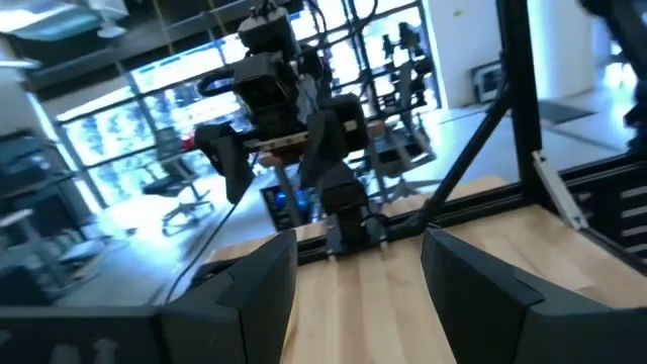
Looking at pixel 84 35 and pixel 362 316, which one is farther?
pixel 84 35

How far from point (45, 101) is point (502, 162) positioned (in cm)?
573.2

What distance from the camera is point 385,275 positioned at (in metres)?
0.59

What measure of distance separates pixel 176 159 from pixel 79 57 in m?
1.94

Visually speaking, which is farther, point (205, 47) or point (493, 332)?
point (205, 47)

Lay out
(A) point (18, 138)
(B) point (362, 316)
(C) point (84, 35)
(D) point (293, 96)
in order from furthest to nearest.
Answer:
(C) point (84, 35) → (A) point (18, 138) → (B) point (362, 316) → (D) point (293, 96)

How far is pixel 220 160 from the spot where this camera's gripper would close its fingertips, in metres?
0.28

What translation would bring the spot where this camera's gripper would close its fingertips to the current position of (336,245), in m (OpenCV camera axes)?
(0.010, 0.106, 0.584)

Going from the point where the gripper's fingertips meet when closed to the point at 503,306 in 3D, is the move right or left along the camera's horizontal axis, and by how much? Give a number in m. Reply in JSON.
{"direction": "right", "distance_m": 0.024}

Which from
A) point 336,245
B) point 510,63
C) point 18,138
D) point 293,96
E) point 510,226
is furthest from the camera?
point 18,138

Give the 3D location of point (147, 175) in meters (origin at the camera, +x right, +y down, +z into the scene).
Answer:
(-2.560, -0.149, 4.642)

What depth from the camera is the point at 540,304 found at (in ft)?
0.19

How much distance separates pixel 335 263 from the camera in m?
0.68

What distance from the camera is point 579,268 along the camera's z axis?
0.47 meters

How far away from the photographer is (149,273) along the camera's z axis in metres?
3.07

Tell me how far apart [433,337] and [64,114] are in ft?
18.69

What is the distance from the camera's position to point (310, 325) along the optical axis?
52.9 centimetres

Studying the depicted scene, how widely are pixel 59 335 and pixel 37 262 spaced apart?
4.28 meters

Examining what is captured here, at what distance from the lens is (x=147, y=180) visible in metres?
4.64

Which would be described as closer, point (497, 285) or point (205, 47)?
point (497, 285)

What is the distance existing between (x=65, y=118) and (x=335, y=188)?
538.5cm

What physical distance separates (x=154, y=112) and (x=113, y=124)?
591mm

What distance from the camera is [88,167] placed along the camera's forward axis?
4.61m

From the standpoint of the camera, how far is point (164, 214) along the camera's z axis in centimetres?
428.6

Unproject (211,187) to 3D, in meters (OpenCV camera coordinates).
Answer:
(-1.560, 0.023, 4.442)

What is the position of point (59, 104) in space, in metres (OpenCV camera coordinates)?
(-3.698, -1.123, 4.476)

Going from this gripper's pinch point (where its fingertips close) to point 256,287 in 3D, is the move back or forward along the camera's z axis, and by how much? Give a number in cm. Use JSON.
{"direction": "back", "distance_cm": 4.3}
